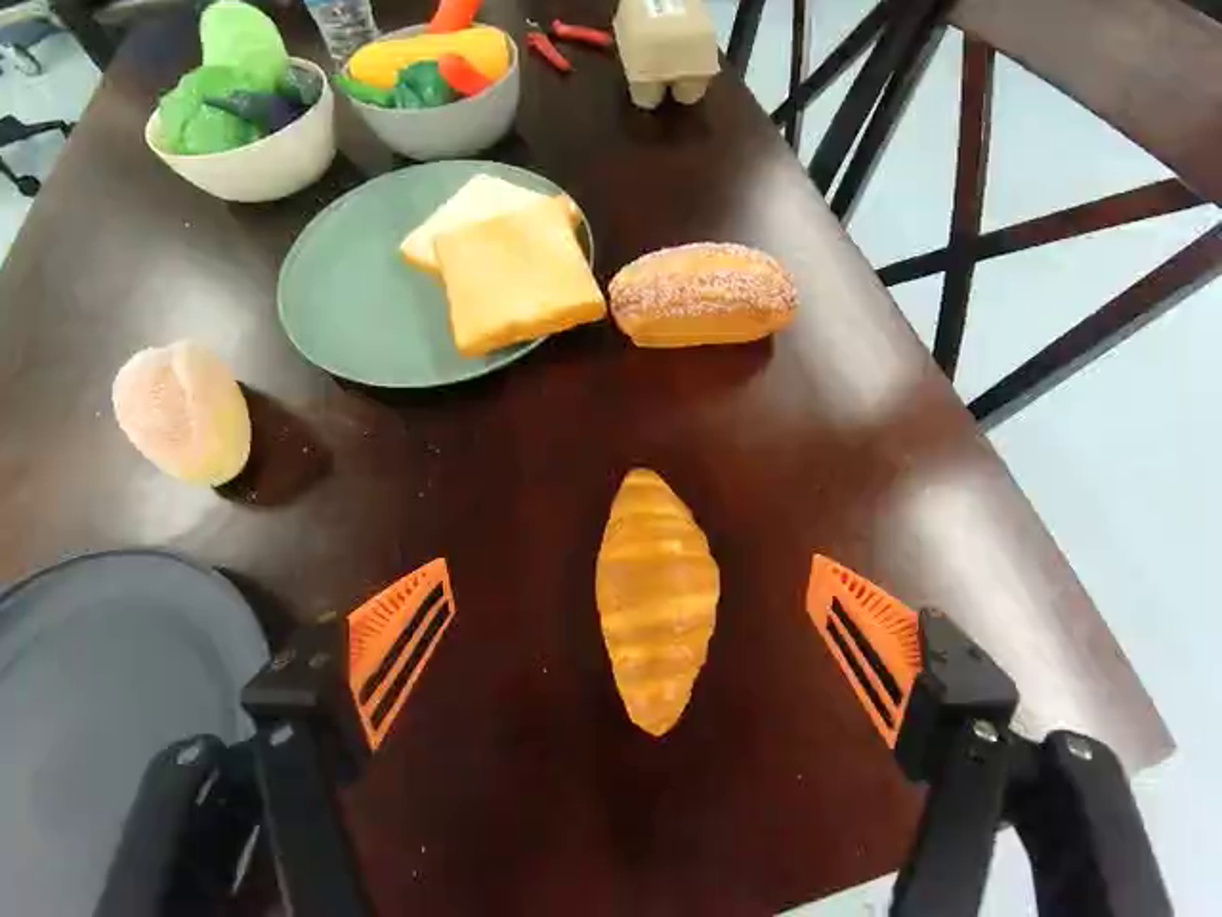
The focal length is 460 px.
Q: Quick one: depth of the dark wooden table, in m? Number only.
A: 0.226
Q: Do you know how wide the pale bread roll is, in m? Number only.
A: 0.096
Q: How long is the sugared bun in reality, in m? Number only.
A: 0.129
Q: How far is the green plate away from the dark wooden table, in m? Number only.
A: 0.376
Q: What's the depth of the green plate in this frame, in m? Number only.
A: 0.364
